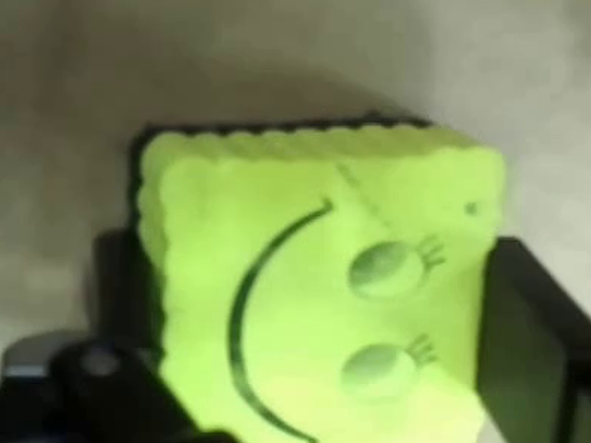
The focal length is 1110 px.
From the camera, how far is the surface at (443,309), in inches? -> about 6.5 inches
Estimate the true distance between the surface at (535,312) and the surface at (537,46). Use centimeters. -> about 5.6 centimeters
